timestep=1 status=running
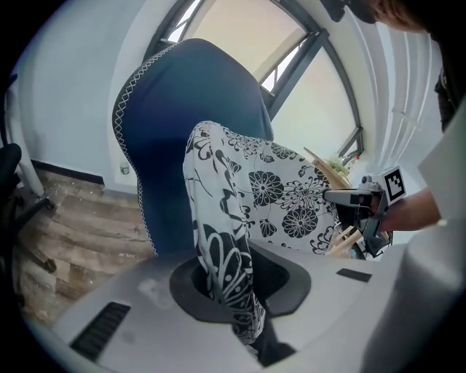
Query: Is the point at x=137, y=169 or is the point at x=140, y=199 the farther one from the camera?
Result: point at x=140, y=199
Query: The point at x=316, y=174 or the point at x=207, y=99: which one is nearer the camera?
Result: point at x=207, y=99
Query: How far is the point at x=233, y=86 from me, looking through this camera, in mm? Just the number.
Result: 204
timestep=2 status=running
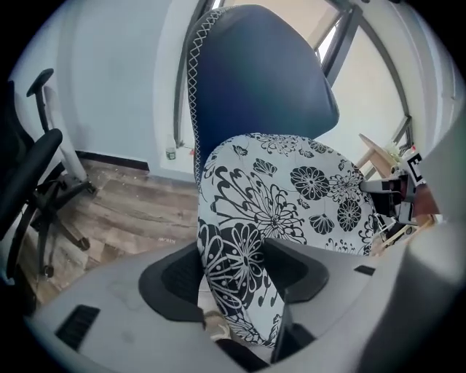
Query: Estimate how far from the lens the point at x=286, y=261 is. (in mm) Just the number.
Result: 60
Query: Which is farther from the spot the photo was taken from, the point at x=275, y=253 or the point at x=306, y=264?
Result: point at x=275, y=253
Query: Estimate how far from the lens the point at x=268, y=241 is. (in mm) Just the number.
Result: 79
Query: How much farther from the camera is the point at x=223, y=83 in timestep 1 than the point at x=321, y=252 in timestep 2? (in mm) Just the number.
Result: 134
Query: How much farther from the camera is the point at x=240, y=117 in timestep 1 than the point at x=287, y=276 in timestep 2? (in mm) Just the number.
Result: 199
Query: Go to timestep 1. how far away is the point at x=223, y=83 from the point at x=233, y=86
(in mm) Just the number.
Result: 32
